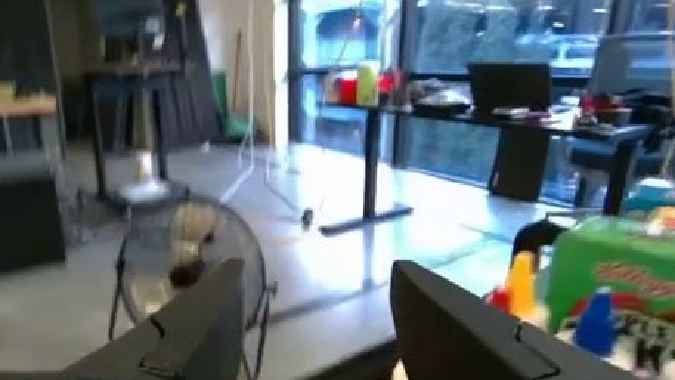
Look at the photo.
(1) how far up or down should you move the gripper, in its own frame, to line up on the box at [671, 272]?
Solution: down by 0.046m
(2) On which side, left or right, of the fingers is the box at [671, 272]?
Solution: right
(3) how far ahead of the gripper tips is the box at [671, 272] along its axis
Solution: 0.087m
